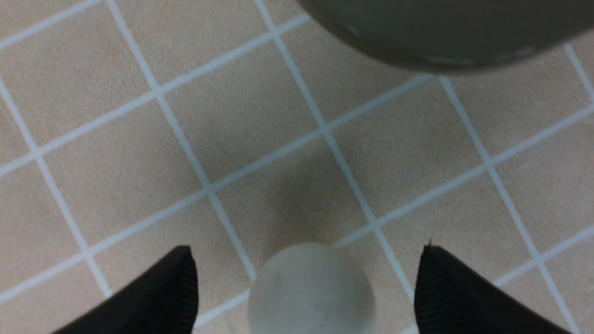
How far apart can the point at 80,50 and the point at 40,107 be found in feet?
0.08

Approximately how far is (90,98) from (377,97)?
0.10 metres

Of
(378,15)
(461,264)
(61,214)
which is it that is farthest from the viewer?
(61,214)

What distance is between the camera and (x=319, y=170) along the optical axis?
153 mm

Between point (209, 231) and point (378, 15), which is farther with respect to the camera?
point (209, 231)

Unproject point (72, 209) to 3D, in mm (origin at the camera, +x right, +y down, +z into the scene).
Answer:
(-79, 13, 148)

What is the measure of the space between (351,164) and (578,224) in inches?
3.51

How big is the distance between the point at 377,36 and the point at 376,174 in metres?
0.10

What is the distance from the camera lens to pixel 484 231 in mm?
156

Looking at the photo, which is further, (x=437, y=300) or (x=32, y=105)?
(x=32, y=105)

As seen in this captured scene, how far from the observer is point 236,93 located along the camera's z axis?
15.4cm

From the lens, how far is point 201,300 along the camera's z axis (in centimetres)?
14.8

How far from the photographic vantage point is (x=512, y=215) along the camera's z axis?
0.16m

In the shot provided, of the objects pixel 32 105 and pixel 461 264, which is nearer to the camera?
pixel 461 264

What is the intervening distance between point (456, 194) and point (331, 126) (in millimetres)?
53

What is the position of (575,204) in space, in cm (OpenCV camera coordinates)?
(10.4, 1.2, 15.9)

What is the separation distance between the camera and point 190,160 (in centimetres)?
15.1

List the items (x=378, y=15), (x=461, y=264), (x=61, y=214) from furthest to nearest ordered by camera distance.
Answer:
(x=61, y=214) > (x=461, y=264) > (x=378, y=15)

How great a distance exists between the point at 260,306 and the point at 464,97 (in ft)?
0.35

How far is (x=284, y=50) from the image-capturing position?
156mm

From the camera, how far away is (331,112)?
15.5cm

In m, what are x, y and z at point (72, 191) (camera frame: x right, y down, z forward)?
(-0.080, 0.007, 0.148)

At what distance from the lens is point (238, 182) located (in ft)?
0.50
